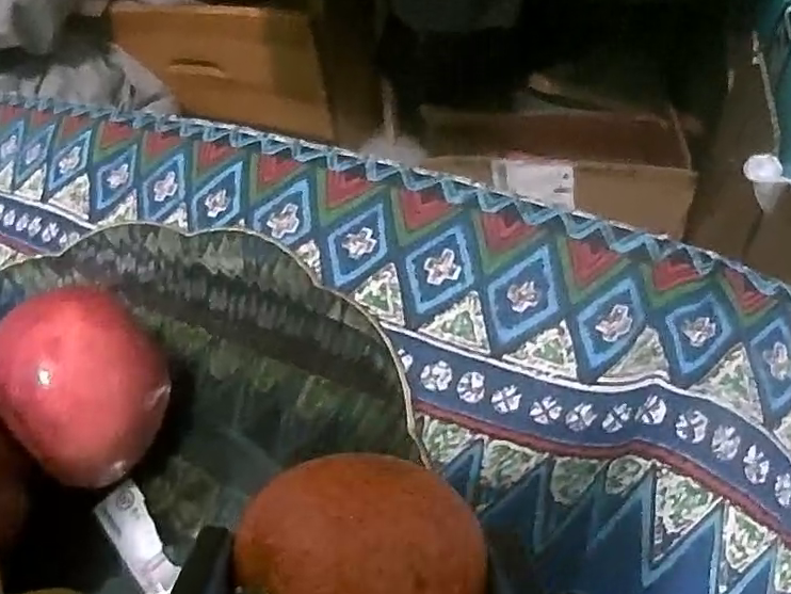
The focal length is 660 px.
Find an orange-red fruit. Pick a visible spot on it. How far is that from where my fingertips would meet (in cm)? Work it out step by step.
Where the fingertips would meet: at (361, 564), depth ≈ 12.9 cm
Orange-red fruit: at (357, 551), depth ≈ 9.9 cm
Ahead = object depth − fingertip depth = 9.9 − 12.9 = -3.0 cm
Right of the fingertips ≈ -0.1 cm
Down from the fingertips ≈ -1.1 cm
Total distance = √(ahead² + right² + down²) = √((-3.0)² + (-0.1)² + (-1.1)²) = 3.2 cm
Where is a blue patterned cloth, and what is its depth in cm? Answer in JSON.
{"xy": [784, 499], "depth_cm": 17.9}
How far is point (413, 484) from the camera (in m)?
0.108
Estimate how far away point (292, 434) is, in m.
0.239
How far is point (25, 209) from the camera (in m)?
0.325
